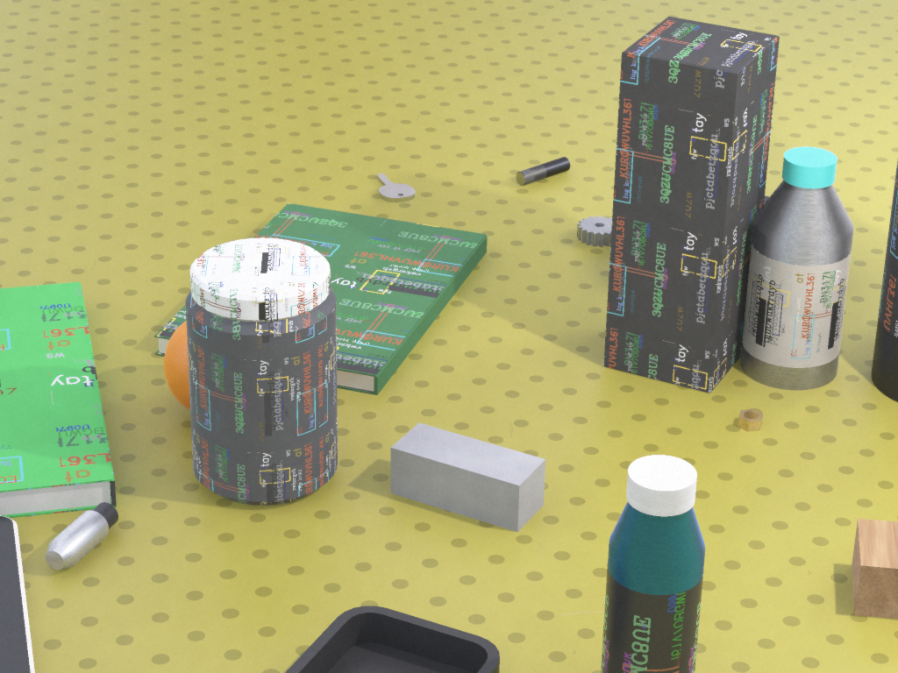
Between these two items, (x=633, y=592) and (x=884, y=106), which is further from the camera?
(x=884, y=106)

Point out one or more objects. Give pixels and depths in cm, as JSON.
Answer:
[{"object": "gear", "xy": [595, 231], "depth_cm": 141.5}, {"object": "key", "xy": [395, 190], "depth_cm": 148.5}]

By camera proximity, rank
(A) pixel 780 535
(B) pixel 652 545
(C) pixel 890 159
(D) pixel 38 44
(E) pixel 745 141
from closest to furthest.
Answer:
(B) pixel 652 545
(A) pixel 780 535
(E) pixel 745 141
(C) pixel 890 159
(D) pixel 38 44

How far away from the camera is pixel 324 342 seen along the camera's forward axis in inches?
43.14

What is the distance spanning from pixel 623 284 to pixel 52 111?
0.570 m

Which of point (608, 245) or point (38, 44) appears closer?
point (608, 245)

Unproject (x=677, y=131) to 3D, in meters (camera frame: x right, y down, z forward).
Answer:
(0.127, -0.114, 1.180)

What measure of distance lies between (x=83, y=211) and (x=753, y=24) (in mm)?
653

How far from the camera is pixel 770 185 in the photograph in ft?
4.965

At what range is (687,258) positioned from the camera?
3.971ft

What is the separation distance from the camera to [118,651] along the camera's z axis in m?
1.009

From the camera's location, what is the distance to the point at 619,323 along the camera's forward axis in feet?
4.100

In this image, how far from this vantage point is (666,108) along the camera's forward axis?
1.177 m

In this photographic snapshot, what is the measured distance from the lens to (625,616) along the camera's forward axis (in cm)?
94.1

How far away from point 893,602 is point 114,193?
67.3cm

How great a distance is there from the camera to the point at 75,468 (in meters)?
1.122

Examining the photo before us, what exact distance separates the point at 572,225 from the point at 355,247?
160 mm

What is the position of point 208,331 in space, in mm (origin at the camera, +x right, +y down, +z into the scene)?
(-122, -2, 1080)
